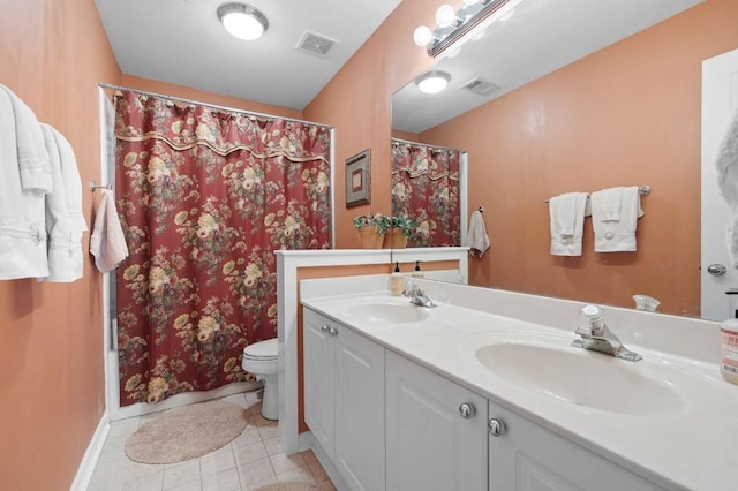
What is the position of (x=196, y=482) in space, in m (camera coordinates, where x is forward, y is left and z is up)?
(1.43, 0.80, -1.10)

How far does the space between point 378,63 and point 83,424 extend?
2596 mm

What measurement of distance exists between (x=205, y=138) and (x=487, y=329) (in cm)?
212

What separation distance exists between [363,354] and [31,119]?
117cm

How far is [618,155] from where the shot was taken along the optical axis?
36.9 inches

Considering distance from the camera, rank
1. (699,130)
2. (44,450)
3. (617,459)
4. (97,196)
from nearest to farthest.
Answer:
1. (617,459)
2. (699,130)
3. (44,450)
4. (97,196)

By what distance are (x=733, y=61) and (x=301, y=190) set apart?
87.4 inches

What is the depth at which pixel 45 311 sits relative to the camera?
1106 mm

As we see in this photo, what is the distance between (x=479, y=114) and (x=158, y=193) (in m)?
1.97

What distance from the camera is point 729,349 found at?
668 mm

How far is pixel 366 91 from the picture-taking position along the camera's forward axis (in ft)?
7.22

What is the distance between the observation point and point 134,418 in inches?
77.1

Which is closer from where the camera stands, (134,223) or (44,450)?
(44,450)

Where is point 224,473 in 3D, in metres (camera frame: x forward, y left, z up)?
(1.49, 0.70, -1.11)

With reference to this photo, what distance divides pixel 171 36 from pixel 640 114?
2685 millimetres

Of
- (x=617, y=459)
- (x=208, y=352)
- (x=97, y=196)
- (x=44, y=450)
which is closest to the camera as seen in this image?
(x=617, y=459)

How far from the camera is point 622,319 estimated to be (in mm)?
919

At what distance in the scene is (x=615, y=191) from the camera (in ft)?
3.13

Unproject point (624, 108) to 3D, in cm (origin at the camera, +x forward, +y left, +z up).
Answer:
(92, -77, 41)

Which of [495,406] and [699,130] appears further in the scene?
[699,130]

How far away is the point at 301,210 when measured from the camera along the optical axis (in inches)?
95.9

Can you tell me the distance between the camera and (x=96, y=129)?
69.8 inches

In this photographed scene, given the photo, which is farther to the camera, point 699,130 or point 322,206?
point 322,206
